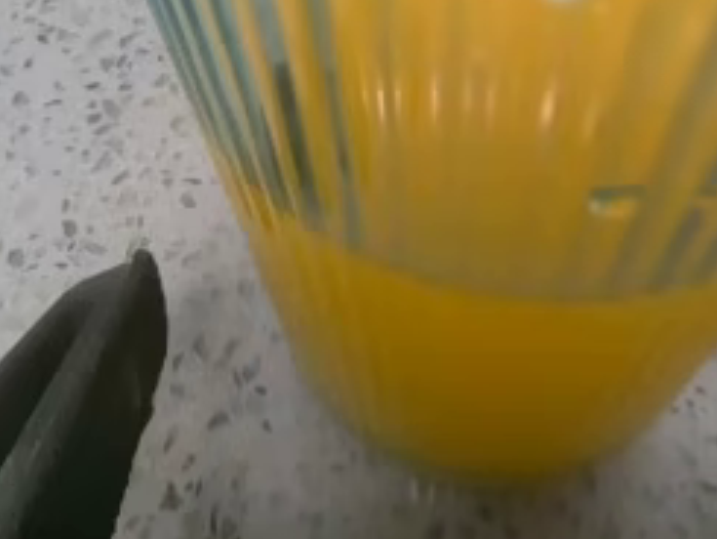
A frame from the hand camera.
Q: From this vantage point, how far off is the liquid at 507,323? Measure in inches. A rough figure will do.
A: 4
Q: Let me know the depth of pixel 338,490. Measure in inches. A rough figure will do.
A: 6
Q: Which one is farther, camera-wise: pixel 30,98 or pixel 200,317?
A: pixel 30,98
